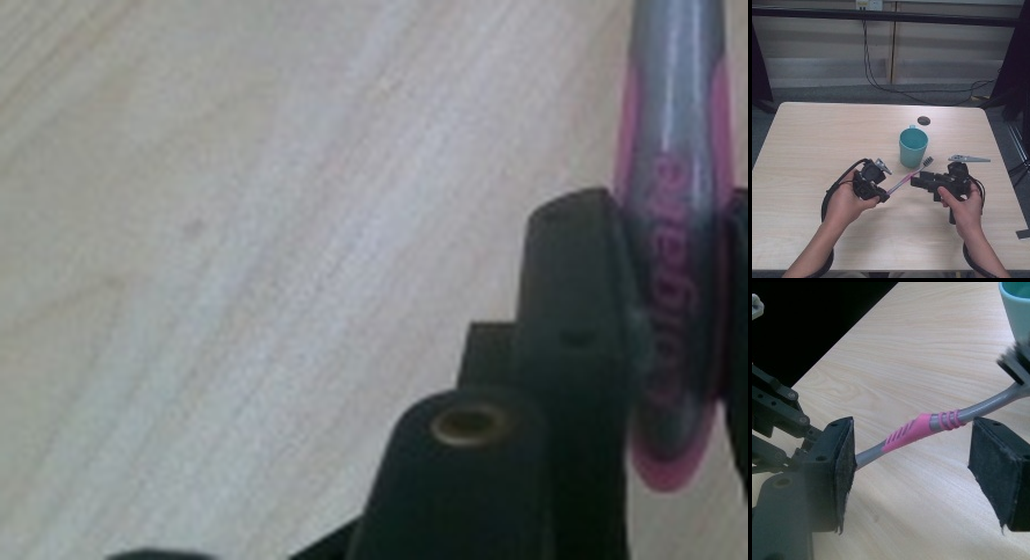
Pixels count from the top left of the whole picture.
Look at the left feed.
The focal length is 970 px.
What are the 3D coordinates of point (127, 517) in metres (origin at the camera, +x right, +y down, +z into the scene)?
(-0.037, 0.037, 0.164)

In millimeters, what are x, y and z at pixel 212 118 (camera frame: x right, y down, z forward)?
(-27, -28, 174)

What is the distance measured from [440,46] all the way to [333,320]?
0.052 metres

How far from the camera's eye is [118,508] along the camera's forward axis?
6.49 inches

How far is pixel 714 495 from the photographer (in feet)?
0.510

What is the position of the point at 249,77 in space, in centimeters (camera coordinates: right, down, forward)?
(-2.1, -3.5, 17.4)

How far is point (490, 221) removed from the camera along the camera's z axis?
0.166 m

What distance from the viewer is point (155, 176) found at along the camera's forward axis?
0.173 metres

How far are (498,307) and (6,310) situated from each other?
79 millimetres

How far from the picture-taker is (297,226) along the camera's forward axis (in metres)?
0.169

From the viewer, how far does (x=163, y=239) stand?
6.73 inches

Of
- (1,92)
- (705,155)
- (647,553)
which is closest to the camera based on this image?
(705,155)

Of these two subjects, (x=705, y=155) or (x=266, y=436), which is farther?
(x=266, y=436)

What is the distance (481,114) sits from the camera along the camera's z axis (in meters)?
0.169

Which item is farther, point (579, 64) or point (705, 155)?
point (579, 64)

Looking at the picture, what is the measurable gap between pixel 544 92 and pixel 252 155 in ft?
0.169

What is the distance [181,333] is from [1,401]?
0.095 feet

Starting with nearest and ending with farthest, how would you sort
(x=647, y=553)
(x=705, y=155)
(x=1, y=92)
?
1. (x=705, y=155)
2. (x=647, y=553)
3. (x=1, y=92)

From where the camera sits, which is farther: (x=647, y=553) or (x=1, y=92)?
(x=1, y=92)

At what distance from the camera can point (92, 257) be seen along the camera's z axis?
0.172 m

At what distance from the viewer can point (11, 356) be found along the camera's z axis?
0.559ft

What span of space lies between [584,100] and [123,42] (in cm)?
8.1

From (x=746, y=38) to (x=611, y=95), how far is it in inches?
1.11
